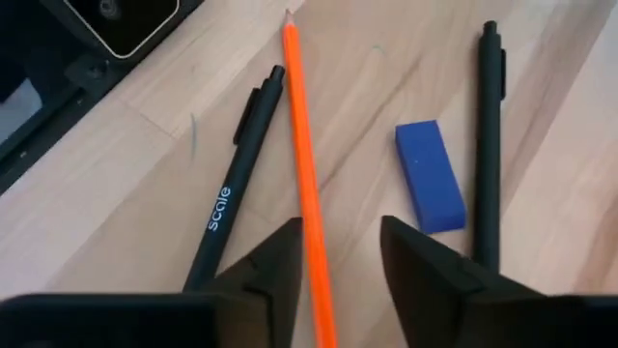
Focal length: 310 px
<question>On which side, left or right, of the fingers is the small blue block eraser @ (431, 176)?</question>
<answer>Right.</answer>
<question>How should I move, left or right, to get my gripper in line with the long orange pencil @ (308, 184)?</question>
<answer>Left.</answer>
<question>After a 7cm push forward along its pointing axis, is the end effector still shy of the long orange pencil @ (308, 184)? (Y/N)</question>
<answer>N.</answer>
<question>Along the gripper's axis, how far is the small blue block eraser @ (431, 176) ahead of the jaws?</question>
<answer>30mm.</answer>
